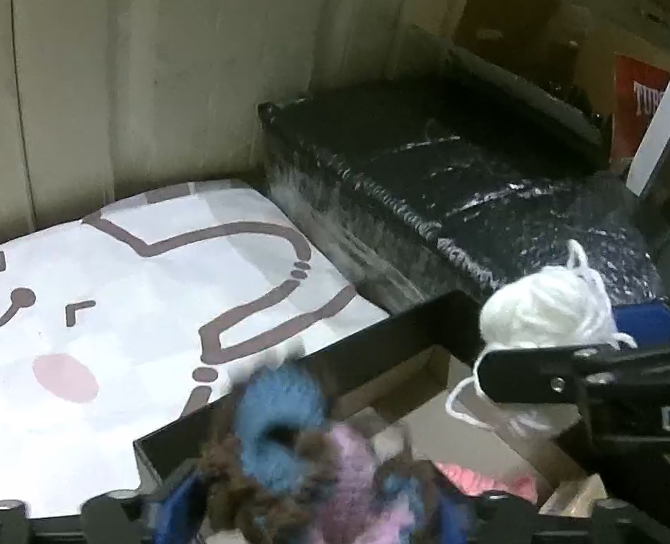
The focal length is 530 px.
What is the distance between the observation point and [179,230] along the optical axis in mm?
386

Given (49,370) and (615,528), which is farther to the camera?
(49,370)

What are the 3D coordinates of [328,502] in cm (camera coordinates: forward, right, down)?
(11.0, -0.1, 5.1)

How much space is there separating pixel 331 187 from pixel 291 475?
279mm

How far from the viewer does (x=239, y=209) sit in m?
0.424

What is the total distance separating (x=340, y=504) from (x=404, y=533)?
0.052 feet

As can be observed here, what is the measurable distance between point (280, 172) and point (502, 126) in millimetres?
202

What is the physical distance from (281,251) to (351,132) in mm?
105

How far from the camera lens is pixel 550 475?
26.6 cm

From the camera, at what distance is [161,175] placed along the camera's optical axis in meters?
0.422

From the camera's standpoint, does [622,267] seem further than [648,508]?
Yes

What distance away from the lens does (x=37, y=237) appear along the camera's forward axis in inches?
13.65

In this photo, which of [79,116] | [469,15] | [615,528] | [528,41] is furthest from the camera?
[528,41]

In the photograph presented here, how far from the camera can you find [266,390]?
126mm

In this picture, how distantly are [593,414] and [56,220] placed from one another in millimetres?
395

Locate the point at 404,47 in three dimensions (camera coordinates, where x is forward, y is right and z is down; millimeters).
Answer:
(502, 71, -230)

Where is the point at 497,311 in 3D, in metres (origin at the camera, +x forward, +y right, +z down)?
(0.182, 0.058, 0.013)

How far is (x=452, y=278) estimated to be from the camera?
0.308m

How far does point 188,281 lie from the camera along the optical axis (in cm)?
34.7

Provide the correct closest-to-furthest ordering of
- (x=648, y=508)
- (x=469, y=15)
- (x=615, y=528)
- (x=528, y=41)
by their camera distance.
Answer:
(x=615, y=528) < (x=648, y=508) < (x=469, y=15) < (x=528, y=41)

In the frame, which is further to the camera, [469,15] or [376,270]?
[469,15]

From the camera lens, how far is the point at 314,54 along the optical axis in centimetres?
44.5

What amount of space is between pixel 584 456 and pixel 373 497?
192 mm
